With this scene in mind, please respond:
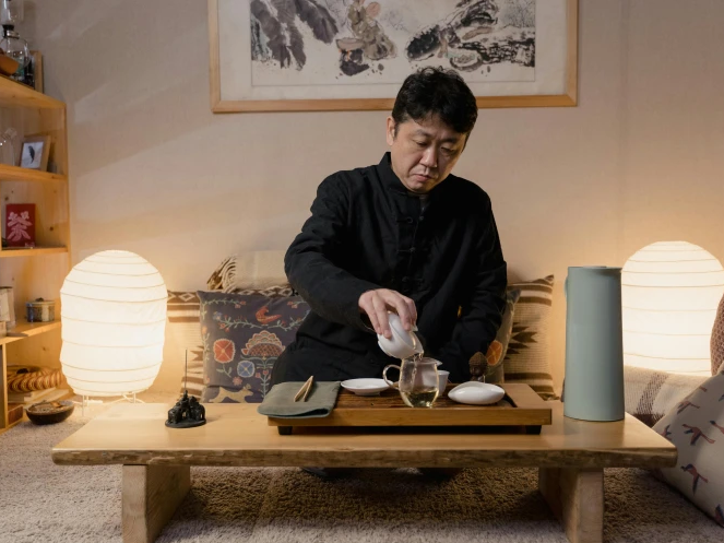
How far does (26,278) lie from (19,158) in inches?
22.2

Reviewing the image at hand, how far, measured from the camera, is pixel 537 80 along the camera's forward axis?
312cm

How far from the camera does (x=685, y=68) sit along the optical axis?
3124 millimetres

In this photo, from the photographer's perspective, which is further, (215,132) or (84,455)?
(215,132)

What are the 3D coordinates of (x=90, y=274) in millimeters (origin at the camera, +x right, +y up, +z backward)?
(-1097, -13, -2783)

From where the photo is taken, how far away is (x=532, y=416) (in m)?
1.49

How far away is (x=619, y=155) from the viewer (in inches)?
124

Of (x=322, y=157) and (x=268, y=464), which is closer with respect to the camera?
(x=268, y=464)

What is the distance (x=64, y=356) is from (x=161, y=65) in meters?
1.38

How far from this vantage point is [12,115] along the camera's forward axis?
320 cm

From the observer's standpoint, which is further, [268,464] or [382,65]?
[382,65]

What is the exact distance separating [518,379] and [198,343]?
4.40 ft

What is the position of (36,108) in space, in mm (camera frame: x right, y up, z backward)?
(-1498, 749, -3179)

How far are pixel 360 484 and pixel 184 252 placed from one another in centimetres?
165

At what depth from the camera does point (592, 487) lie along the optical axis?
4.91 ft

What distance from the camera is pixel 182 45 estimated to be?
317cm

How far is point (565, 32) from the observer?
3100 mm

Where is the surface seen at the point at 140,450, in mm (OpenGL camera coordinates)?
(-466, -377, -1449)

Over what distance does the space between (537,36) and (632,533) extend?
2219 mm

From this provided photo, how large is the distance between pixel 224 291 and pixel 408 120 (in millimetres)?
1429

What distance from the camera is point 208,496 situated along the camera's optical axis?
1.91 m
